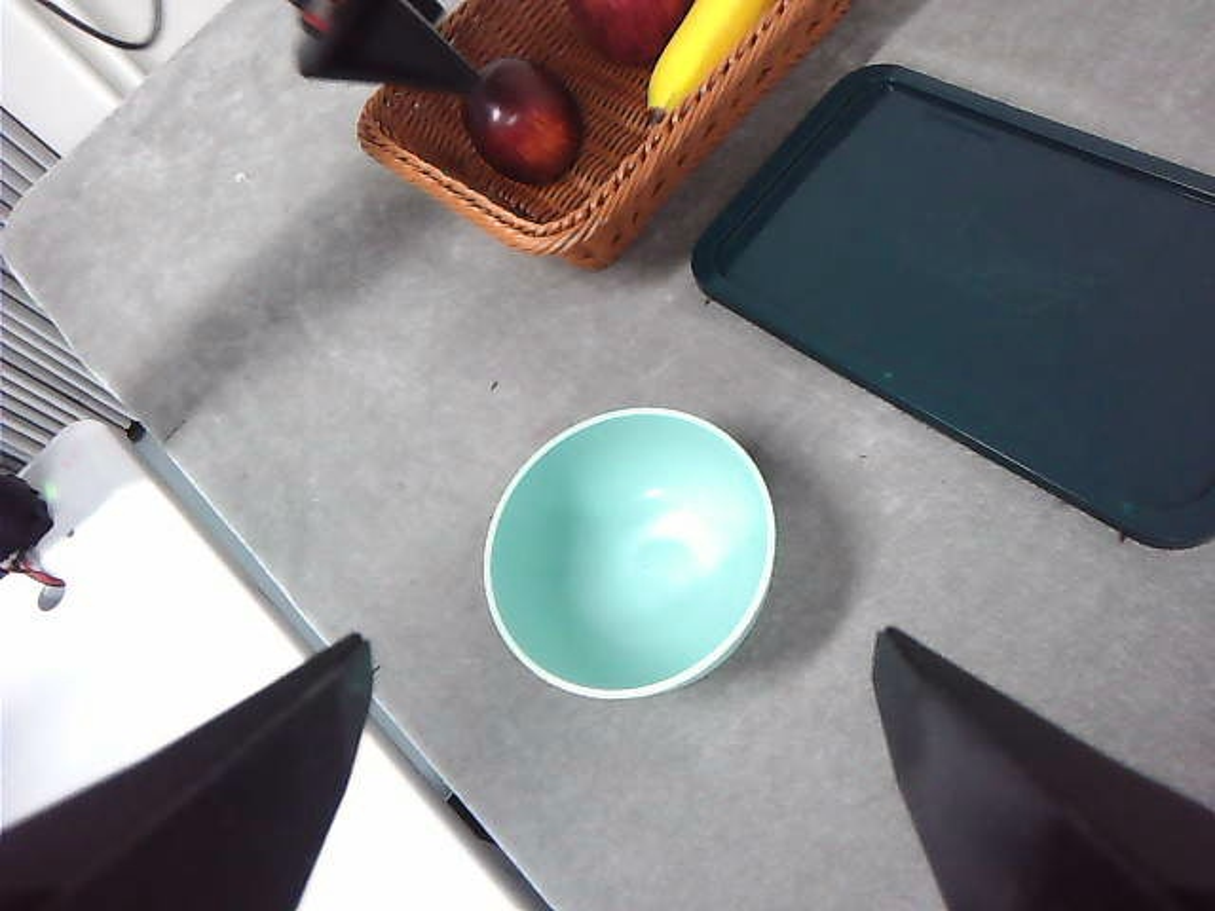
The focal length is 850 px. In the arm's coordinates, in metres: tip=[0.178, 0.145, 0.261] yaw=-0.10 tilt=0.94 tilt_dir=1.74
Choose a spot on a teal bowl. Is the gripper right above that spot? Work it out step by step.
Teal bowl: at (631, 553)
Where the gripper would land: (836, 840)
Error right in the picture ≈ -0.078 m
Error up in the picture ≈ 0.122 m
Picture right, in the arm's axes = (cos(yaw), sin(yaw)) = (cos(-0.10), sin(-0.10)) = (0.995, -0.100)
Picture up, in the arm's axes = (-sin(yaw), cos(yaw)) = (0.100, 0.995)
Move = error right · picture right + error up · picture up = -0.078 · (0.995, -0.100) + 0.122 · (0.100, 0.995) = (-0.065, 0.129) m
New position = tip + move = (0.178, 0.145) + (-0.065, 0.129) = (0.113, 0.274) m
Length of the move = √((-0.065)² + 0.129²) = 0.144 m
Lined up (within 0.02 m)? 0.144 ≥ 0.02, so no
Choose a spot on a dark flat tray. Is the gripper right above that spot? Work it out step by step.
Dark flat tray: at (986, 266)
Where the gripper would land: (836, 840)
Error right in the picture ≈ 0.098 m
Error up in the picture ≈ 0.239 m
Picture right, in the arm's axes = (cos(yaw), sin(yaw)) = (cos(-0.10), sin(-0.10)) = (0.995, -0.100)
Picture up, in the arm's axes = (-sin(yaw), cos(yaw)) = (0.100, 0.995)
Move = error right · picture right + error up · picture up = 0.098 · (0.995, -0.100) + 0.239 · (0.100, 0.995) = (0.121, 0.228) m
New position = tip + move = (0.178, 0.145) + (0.121, 0.228) = (0.299, 0.373) m
Length of the move = √(0.121² + 0.228²) = 0.258 m
Lined up (within 0.02 m)? 0.258 ≥ 0.02, so no
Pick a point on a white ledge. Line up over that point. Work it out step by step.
White ledge: at (169, 663)
Where the gripper would land: (836, 840)
Error right in the picture ≈ -0.334 m
Error up in the picture ≈ 0.093 m
Picture right, in the arm's axes = (cos(yaw), sin(yaw)) = (cos(-0.10), sin(-0.10)) = (0.995, -0.100)
Picture up, in the arm's axes = (-sin(yaw), cos(yaw)) = (0.100, 0.995)
Move = error right · picture right + error up · picture up = -0.334 · (0.995, -0.100) + 0.093 · (0.100, 0.995) = (-0.323, 0.126) m
New position = tip + move = (0.178, 0.145) + (-0.323, 0.126) = (-0.145, 0.271) m
Length of the move = √((-0.323)² + 0.126²) = 0.347 m
Already lined up (within 0.02 m)? 0.347 ≥ 0.02, so no
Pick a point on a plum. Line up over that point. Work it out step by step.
Plum: at (526, 116)
Where the gripper would land: (836, 840)
Error right in the picture ≈ -0.114 m
Error up in the picture ≈ 0.353 m
Picture right, in the arm's axes = (cos(yaw), sin(yaw)) = (cos(-0.10), sin(-0.10)) = (0.995, -0.100)
Picture up, in the arm's axes = (-sin(yaw), cos(yaw)) = (0.100, 0.995)
Move = error right · picture right + error up · picture up = -0.114 · (0.995, -0.100) + 0.353 · (0.100, 0.995) = (-0.078, 0.363) m
New position = tip + move = (0.178, 0.145) + (-0.078, 0.363) = (0.100, 0.508) m
Length of the move = √((-0.078)² + 0.363²) = 0.371 m
Already lined up (within 0.02 m)? 0.371 ≥ 0.02, so no
